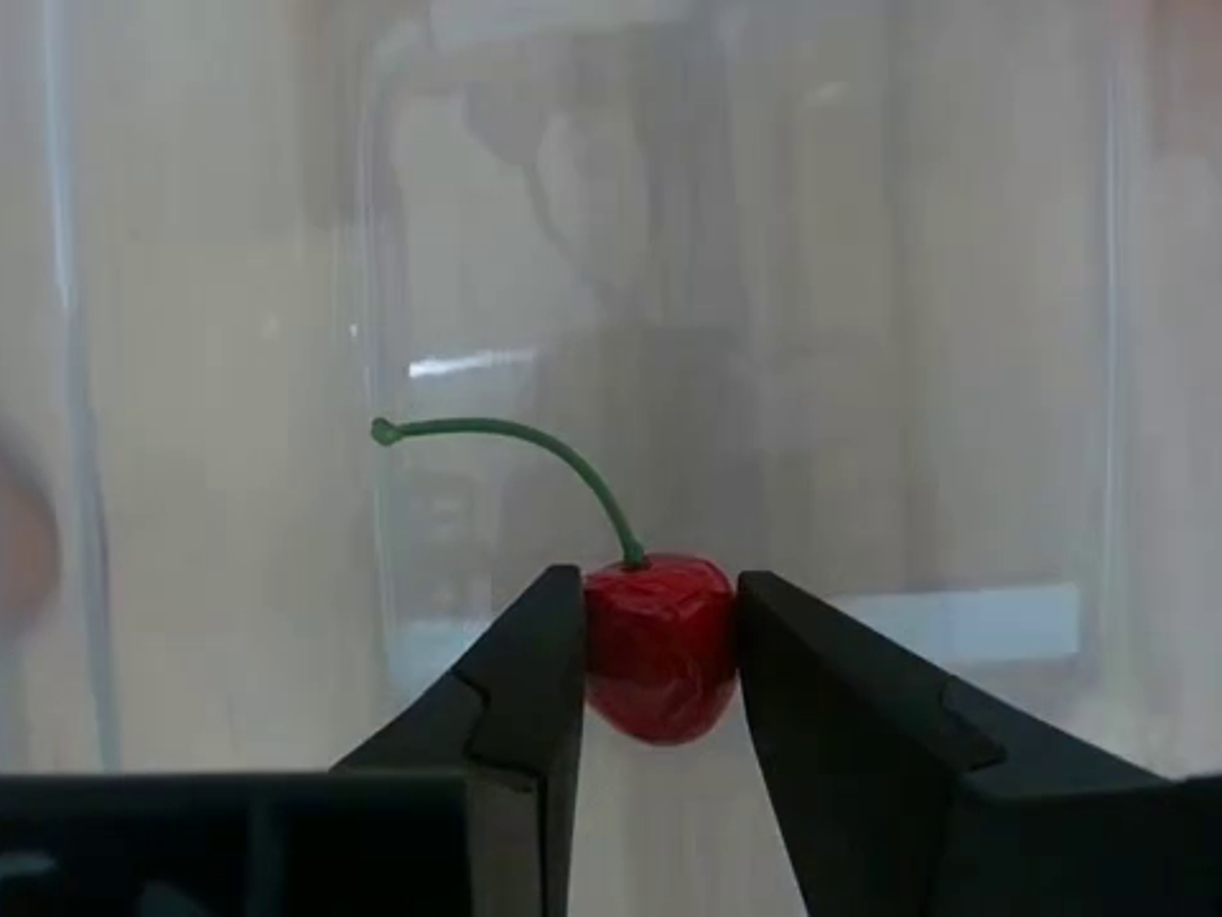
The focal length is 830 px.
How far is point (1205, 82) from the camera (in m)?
0.129
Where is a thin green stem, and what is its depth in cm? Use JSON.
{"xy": [388, 431], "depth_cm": 14.0}
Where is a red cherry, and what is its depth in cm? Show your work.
Pixel: (660, 678)
Opposite edges: (660, 556), (660, 742)
Span in the image = 742 - 556 = 186 px
Actual span ~ 2.3 cm
Depth = focal length * actual span / span in the image = 830 * 2.3 / 186 = 10.3 cm
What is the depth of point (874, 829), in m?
0.069
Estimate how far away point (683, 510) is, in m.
0.138
